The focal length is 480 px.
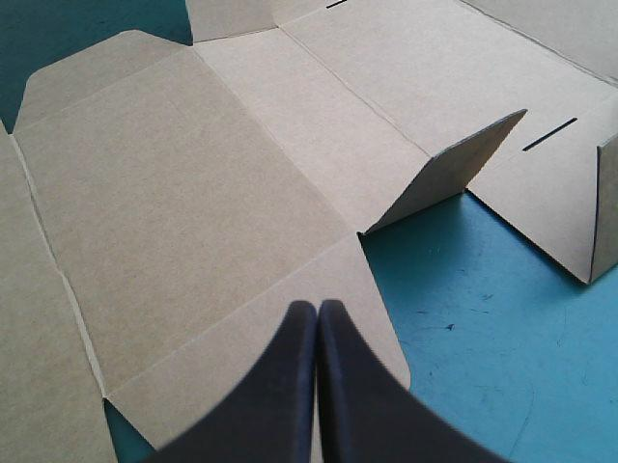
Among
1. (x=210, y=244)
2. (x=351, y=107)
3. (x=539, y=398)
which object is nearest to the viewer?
(x=539, y=398)

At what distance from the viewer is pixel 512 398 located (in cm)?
26.7

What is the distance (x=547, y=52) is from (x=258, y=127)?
0.283 m

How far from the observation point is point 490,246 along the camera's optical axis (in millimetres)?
328

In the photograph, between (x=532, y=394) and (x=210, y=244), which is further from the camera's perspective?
(x=210, y=244)

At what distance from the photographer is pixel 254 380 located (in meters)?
0.082

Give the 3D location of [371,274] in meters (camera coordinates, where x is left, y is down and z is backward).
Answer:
(-0.042, 0.043, -0.314)

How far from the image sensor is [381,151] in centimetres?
38.6

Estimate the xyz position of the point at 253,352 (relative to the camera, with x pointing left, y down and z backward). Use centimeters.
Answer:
(3.2, 8.5, -28.4)

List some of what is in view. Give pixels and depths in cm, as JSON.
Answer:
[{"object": "box", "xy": [194, 213], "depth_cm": 35.1}]

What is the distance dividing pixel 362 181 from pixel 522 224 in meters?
0.117

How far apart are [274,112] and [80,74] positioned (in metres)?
0.198

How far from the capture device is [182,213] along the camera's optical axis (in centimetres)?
35.1

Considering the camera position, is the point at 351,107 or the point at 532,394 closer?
the point at 532,394

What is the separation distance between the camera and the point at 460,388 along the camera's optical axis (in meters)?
0.271

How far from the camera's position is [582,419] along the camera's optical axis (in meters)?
0.258

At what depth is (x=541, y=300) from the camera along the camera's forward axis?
0.990 ft

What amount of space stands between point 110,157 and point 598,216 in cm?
34.9
